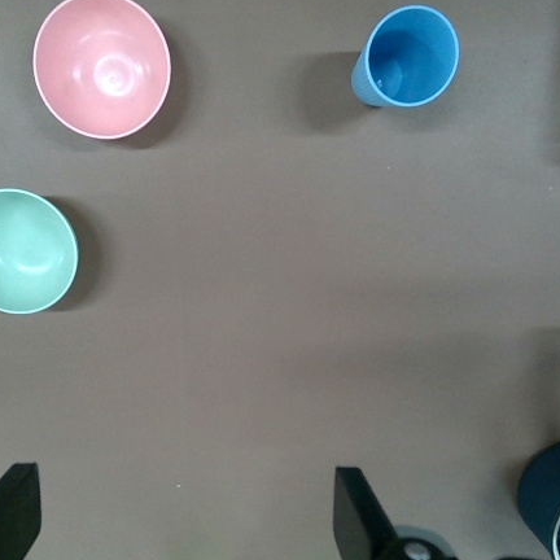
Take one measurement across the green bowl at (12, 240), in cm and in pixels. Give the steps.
True size ~ 13.3 cm
Edges: (14, 189), (14, 313)
Size in pixels = 313 - 189 = 124 px
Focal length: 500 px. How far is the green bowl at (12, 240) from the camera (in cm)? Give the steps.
Depth = focal length * true size / size in pixels = 500 * 13.3 / 124 = 53.6 cm
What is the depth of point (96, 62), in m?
0.524
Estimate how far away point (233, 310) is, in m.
0.601
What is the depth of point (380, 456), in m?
0.647
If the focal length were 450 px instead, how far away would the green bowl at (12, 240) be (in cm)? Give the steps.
Depth = focal length * true size / size in pixels = 450 * 13.3 / 124 = 48.3 cm
